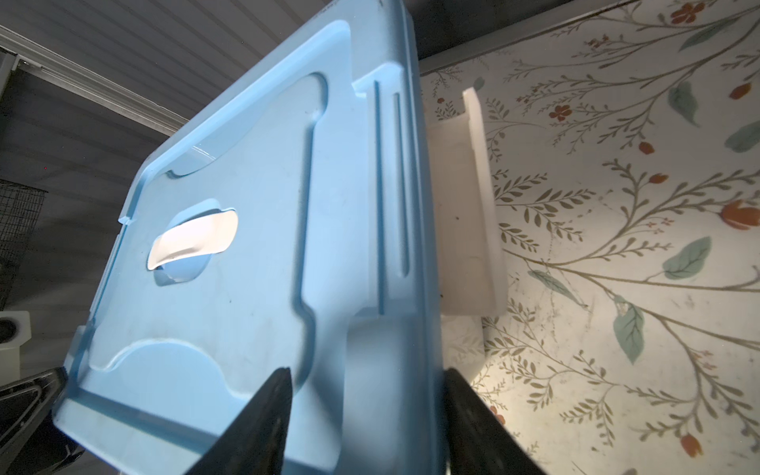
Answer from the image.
1. How long is a straight line from the fingertips to the blue lid?
103 mm
